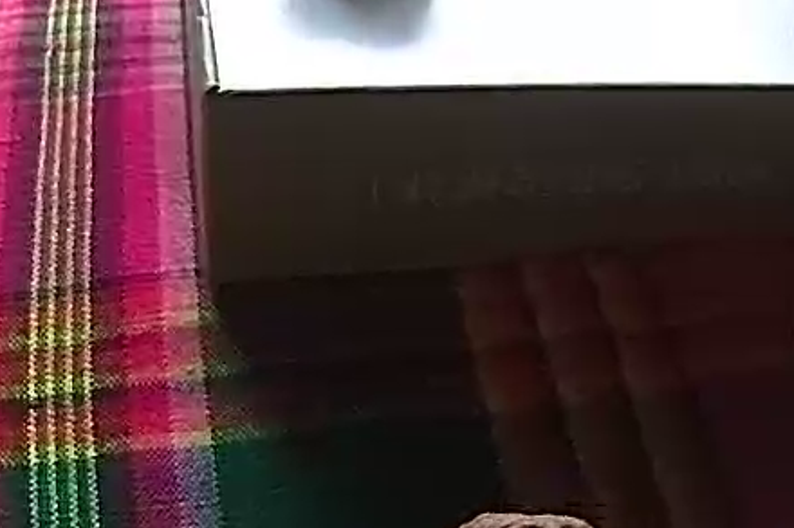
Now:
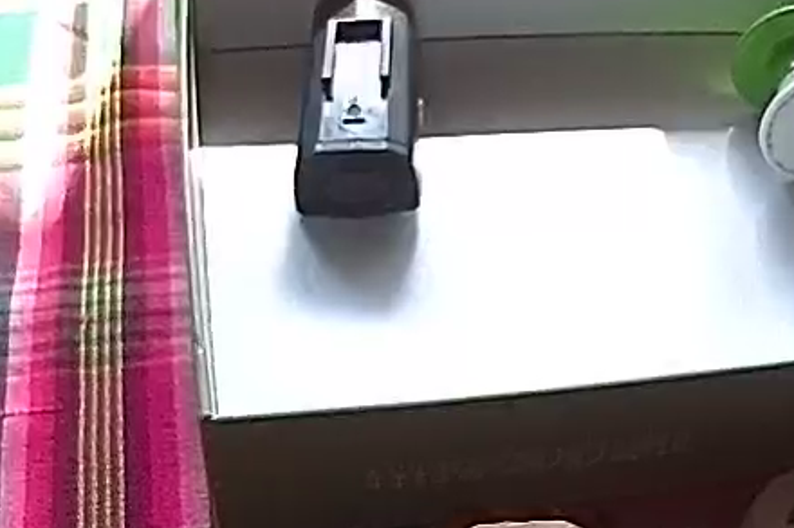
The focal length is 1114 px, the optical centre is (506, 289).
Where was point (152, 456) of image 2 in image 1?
[125, 191]
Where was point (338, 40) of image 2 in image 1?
out of view
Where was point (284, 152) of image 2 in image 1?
out of view
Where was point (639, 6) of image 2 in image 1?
out of view
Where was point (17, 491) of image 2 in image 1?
out of view
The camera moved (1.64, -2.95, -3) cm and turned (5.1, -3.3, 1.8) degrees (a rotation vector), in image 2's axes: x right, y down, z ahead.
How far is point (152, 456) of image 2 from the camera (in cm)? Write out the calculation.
Same point in image 1: (125, 191)
Lens distortion: too large to triangulate
Depth ≈ 19.5 cm
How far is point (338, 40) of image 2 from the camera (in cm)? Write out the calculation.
Same point in image 1: out of view, so can't triangulate
Depth ≈ 25.1 cm
